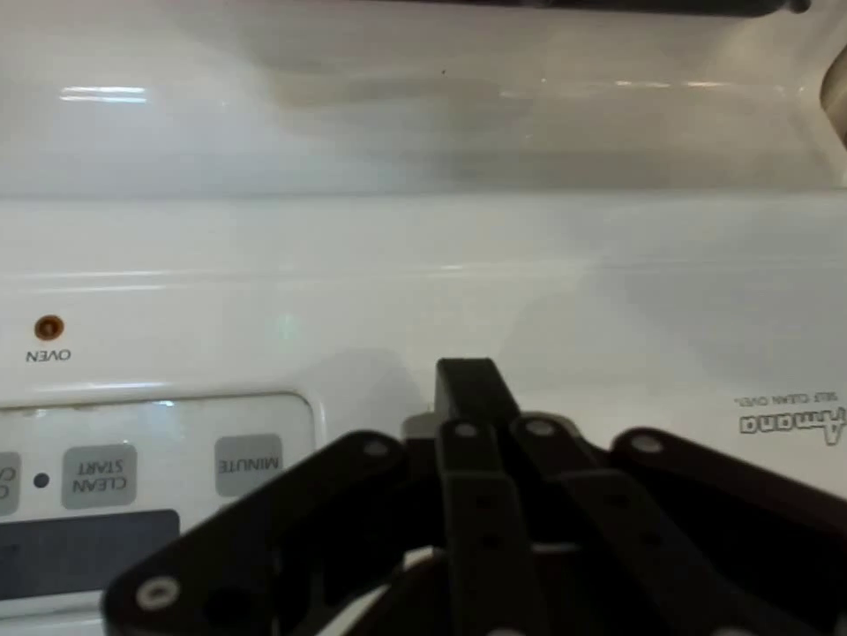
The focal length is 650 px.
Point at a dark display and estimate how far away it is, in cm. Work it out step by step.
Location: (33, 558)
Opposite edges: (27, 521), (34, 597)
Span in pixels = sqrt((34 - 27)^2 + (597 - 521)^2) = 76 px
Actual span ≈ 1.9 cm
Distance = focal length * actual span / span in pixels = 650 * 1.9 / 76 = 16.2 cm
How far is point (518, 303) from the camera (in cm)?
20.7
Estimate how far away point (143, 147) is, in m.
0.282
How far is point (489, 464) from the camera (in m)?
0.113
